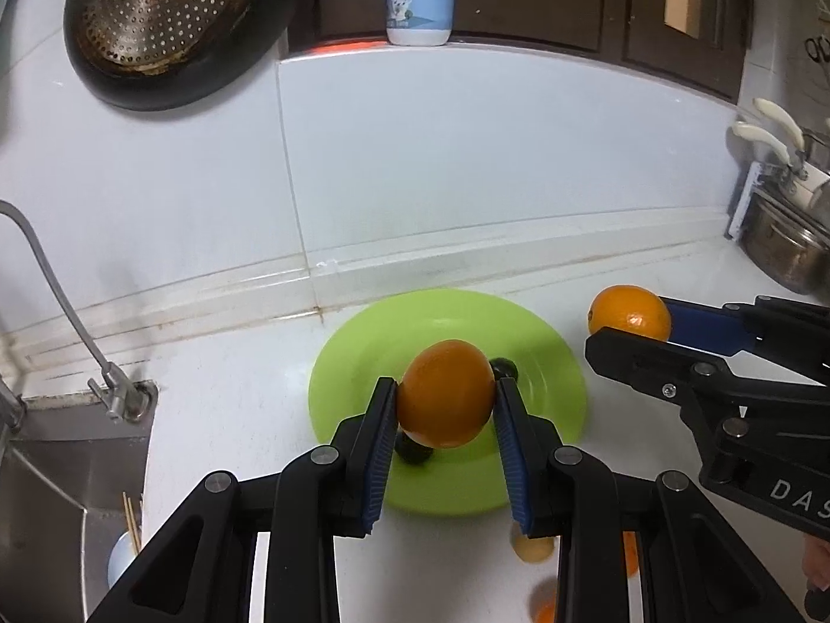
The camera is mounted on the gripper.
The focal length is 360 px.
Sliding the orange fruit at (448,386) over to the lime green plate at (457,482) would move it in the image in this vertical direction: down.
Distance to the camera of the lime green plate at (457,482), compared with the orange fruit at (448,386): farther.
